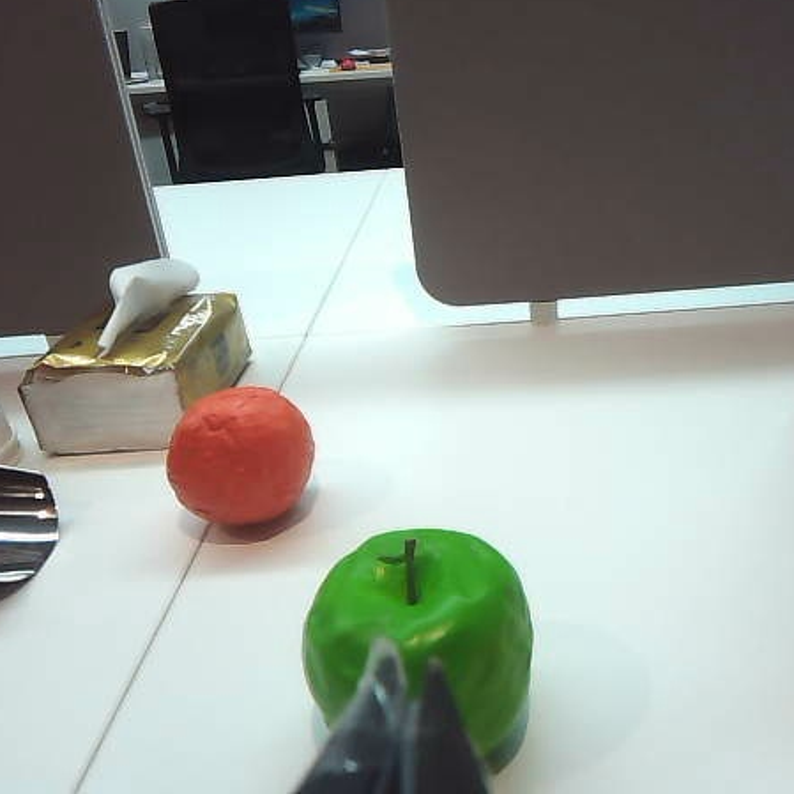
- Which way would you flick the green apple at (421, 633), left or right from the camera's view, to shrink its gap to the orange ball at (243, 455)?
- Left
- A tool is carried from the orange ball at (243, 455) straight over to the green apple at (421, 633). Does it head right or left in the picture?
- Right
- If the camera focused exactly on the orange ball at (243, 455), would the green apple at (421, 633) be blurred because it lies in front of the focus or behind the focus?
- In front of the focus
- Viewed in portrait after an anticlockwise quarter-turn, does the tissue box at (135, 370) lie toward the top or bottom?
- Bottom
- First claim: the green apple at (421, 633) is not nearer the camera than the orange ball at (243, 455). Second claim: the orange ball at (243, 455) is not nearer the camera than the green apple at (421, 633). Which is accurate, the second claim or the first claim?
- The second claim
